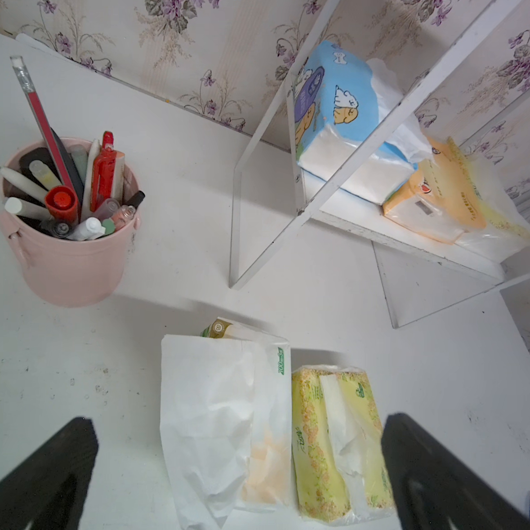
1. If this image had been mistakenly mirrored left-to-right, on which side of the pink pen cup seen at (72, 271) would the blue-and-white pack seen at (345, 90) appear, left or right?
left
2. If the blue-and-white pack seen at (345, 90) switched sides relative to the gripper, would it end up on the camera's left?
yes
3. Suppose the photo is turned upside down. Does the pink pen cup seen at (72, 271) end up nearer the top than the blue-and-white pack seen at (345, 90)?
yes
